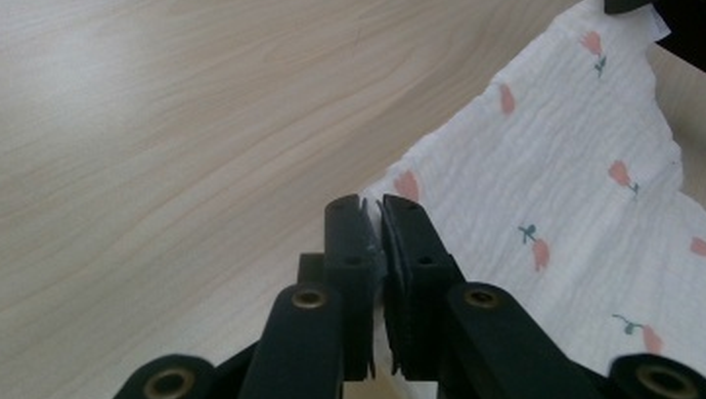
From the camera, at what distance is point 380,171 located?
0.779ft

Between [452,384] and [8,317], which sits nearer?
[452,384]

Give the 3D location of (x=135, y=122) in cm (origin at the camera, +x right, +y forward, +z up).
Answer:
(-11.0, 20.9, 3.9)

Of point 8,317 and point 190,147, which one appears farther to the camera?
point 190,147

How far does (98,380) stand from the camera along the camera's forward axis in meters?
0.141

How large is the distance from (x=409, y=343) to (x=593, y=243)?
0.197 metres

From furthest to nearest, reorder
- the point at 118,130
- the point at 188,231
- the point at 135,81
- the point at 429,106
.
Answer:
1. the point at 429,106
2. the point at 135,81
3. the point at 118,130
4. the point at 188,231

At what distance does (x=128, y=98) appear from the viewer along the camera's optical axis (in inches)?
8.52

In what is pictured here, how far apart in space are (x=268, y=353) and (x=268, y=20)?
0.279 meters

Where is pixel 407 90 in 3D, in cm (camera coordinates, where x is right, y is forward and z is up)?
(3.6, 28.7, 7.3)

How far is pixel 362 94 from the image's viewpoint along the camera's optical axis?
0.273m

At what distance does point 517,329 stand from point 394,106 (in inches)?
8.85

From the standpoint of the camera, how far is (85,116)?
20.3 cm

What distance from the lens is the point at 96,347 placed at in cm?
14.6

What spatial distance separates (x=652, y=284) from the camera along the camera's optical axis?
0.236 m

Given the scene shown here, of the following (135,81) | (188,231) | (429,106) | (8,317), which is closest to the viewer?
(8,317)

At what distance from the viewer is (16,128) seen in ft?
0.616

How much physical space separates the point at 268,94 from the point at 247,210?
0.084 metres

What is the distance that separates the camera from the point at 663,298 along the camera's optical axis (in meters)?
0.233

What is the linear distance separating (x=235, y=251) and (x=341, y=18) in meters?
0.211

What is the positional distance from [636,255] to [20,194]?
1.015ft

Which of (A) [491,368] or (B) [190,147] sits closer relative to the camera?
(A) [491,368]

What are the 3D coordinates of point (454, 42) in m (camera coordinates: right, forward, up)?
(0.081, 0.345, 0.126)
